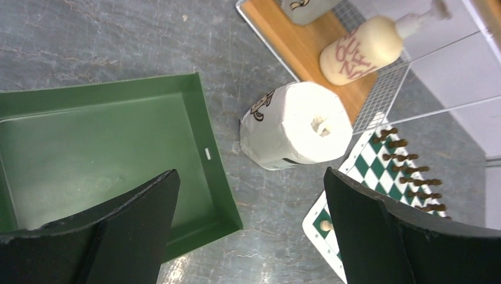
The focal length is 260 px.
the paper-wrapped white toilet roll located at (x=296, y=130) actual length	14.3 centimeters
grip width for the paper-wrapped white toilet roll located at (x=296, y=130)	9.2 centimeters
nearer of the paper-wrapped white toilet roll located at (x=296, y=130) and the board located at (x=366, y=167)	the paper-wrapped white toilet roll
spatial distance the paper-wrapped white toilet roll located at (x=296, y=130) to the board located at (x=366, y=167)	28.5 centimeters
